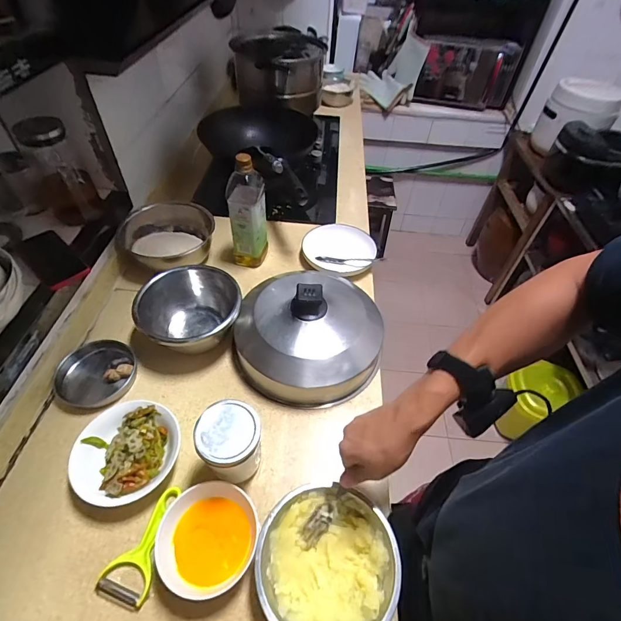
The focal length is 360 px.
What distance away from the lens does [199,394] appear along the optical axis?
2.121ft

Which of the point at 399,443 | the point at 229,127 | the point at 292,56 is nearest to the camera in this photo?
the point at 399,443

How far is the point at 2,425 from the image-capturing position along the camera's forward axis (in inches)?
21.62

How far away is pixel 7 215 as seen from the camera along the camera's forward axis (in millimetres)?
715

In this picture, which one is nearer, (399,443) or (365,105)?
(399,443)

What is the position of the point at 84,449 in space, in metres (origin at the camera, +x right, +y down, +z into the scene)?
(-0.341, 0.209, 0.540)

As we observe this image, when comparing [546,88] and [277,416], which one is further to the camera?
[546,88]

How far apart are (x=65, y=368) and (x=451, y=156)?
83.42 inches

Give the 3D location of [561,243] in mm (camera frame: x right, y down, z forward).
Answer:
(994, -266, 1417)

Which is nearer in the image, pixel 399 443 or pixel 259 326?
pixel 399 443

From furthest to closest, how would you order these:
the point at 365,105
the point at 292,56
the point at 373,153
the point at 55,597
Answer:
the point at 373,153 → the point at 365,105 → the point at 292,56 → the point at 55,597

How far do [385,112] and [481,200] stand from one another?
821 millimetres

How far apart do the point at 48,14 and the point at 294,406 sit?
2.699 feet

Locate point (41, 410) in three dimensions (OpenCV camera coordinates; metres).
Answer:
(-0.458, 0.171, 0.610)

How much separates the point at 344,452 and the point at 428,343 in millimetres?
1320

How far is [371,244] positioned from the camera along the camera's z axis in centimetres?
93.5

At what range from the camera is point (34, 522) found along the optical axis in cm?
50.7

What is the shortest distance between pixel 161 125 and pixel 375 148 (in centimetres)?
128.5

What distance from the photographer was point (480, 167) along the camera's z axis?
2.019 metres

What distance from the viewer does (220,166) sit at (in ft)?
3.378

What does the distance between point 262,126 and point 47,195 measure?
0.648 meters

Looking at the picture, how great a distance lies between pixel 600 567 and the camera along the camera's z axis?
0.690ft

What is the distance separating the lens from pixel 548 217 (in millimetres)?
1428
